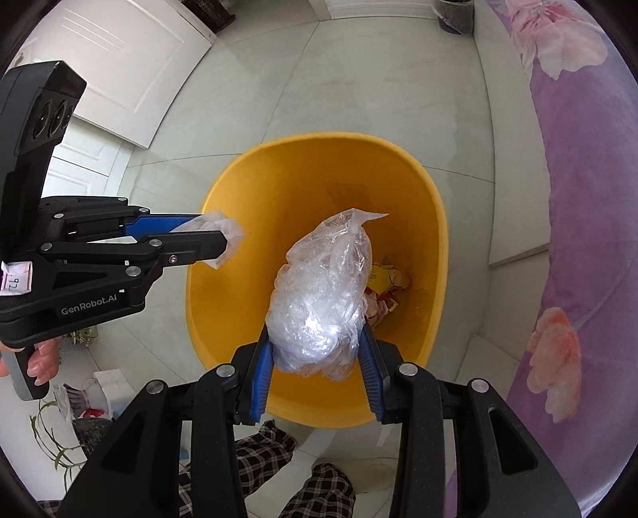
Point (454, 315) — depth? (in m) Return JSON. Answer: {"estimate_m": 0.450}
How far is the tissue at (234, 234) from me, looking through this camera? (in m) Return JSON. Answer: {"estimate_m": 0.148}
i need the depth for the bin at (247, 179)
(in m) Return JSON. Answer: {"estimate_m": 0.224}
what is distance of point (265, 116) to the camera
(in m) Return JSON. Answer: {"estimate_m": 0.686}
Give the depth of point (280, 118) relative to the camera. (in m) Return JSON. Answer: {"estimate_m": 0.662}
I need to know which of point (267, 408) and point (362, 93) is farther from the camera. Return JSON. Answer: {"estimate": "point (362, 93)"}
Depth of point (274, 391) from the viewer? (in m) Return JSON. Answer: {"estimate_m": 0.176}
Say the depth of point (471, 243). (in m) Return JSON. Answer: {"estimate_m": 0.453}
